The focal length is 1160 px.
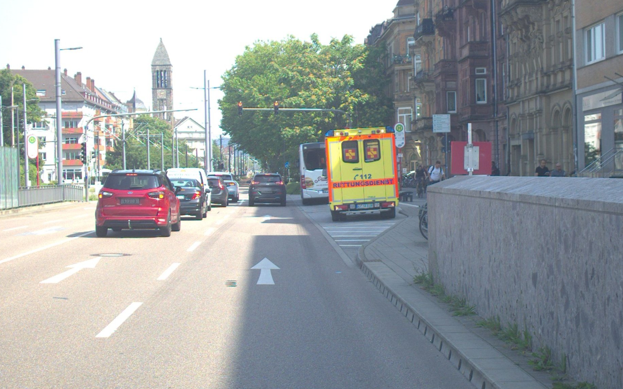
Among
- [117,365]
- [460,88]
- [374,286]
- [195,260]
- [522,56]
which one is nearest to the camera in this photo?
[117,365]

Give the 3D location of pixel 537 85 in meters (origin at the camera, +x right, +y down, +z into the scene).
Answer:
(11.22, -5.40, 57.80)

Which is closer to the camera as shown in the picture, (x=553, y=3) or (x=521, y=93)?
(x=553, y=3)

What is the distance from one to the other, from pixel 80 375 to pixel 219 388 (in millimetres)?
1193

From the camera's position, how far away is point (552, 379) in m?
7.99

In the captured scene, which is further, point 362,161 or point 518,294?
point 362,161

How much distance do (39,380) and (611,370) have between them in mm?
4206

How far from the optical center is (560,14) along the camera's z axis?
53822 millimetres

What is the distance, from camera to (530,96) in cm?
5814

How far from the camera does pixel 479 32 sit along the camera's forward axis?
7614 cm

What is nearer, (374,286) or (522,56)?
(374,286)

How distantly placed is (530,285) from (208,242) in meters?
16.6

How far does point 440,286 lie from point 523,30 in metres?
49.3

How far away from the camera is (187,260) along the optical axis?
67.0 feet

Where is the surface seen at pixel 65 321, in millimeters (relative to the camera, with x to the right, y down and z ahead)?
(-2591, 1331, 12209)

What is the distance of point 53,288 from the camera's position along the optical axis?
15415mm

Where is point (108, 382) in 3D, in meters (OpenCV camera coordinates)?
(-1.51, 1.39, 8.64)

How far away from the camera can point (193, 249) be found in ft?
75.8

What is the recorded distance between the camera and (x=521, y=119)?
62713 mm

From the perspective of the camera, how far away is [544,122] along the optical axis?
55.5m

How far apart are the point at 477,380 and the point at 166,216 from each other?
62.5 feet

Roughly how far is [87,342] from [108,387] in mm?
2232

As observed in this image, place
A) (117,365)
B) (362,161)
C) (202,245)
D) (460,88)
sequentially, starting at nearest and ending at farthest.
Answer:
1. (117,365)
2. (202,245)
3. (362,161)
4. (460,88)
